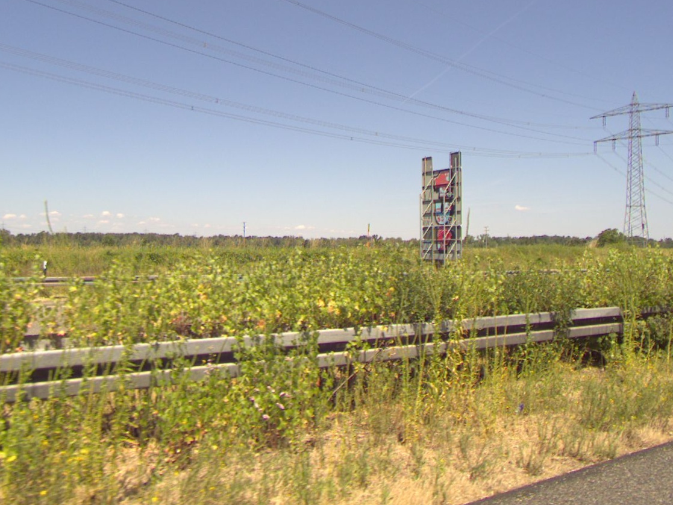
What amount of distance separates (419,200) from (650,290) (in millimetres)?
30126

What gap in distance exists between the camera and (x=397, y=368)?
4.32m

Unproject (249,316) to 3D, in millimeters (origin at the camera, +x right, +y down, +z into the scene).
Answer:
(-706, 495, 4770)

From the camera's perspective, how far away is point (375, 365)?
476 centimetres

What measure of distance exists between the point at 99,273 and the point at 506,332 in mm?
4236

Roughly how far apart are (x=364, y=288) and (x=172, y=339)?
6.89ft

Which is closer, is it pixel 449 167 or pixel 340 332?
pixel 340 332

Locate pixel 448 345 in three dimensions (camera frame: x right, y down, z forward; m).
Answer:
(0.94, 0.76, 5.33)

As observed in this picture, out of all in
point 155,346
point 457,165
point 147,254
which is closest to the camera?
point 155,346

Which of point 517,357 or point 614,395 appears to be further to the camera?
point 517,357

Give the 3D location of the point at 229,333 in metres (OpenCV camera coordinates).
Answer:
(-0.82, 0.59, 4.46)

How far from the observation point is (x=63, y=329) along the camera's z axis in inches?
164

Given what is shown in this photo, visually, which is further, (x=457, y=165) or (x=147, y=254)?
(x=457, y=165)

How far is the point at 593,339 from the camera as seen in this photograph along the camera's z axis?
7717 mm

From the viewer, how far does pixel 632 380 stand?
558 centimetres

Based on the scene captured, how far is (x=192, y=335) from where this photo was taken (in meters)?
4.16

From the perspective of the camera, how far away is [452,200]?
35941 millimetres

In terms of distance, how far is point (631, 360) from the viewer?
6.74 meters

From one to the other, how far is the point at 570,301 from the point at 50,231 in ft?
19.6

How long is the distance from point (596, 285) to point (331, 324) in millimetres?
3900

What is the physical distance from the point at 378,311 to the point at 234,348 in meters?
1.64

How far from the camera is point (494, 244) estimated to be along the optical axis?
45.3 meters

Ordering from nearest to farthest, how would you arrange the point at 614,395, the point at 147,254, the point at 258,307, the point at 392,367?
the point at 392,367 → the point at 258,307 → the point at 614,395 → the point at 147,254
